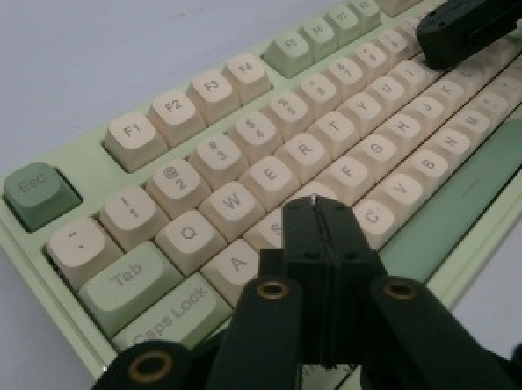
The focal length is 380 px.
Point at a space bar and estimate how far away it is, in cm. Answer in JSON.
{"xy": [415, 252], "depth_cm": 13.3}
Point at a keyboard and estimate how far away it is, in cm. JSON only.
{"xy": [130, 220], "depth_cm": 12.4}
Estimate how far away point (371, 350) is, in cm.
6.9
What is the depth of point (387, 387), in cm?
6.4
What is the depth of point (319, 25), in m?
0.19
